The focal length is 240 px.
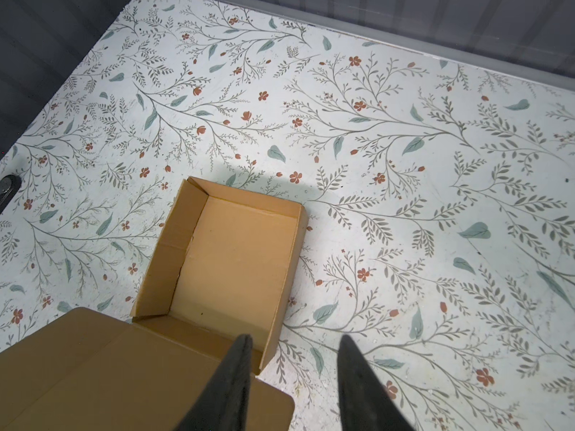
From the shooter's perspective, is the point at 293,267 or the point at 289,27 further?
the point at 289,27

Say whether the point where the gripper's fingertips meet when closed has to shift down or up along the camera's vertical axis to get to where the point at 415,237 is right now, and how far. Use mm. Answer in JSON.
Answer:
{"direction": "up", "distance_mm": 25}

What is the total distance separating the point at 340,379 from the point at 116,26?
2.235 ft

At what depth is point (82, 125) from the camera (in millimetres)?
430

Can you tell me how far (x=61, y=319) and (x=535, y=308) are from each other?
18.04 inches

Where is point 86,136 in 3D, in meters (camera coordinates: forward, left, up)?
(0.421, 0.343, 0.128)

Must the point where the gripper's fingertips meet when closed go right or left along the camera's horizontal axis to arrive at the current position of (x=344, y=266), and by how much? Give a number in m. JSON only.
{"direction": "right", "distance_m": 0.065}

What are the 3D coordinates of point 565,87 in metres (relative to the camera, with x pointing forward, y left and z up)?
(0.292, -0.350, 0.151)

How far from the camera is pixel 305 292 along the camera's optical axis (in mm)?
284

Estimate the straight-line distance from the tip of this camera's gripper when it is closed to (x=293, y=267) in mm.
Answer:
176

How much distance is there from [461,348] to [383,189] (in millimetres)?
174

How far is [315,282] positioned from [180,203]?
0.183 m

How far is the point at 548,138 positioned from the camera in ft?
0.901

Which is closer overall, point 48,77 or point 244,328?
point 244,328

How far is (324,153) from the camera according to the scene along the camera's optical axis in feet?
1.071

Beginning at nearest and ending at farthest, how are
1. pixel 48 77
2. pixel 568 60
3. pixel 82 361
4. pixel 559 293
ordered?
pixel 82 361 < pixel 559 293 < pixel 568 60 < pixel 48 77

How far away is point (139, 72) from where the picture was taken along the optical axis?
1.442 ft

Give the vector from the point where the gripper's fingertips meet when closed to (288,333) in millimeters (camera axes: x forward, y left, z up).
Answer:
(180, 0, -76)

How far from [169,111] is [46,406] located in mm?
365

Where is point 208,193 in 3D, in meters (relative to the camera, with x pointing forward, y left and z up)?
(0.331, 0.106, 0.029)

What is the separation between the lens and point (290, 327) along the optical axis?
277 millimetres

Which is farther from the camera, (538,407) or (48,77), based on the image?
(48,77)

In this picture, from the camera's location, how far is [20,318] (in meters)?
0.349

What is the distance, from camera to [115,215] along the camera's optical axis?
366mm

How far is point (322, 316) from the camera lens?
273mm

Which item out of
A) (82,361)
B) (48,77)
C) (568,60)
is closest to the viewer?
(82,361)

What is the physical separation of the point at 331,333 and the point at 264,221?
14.6cm
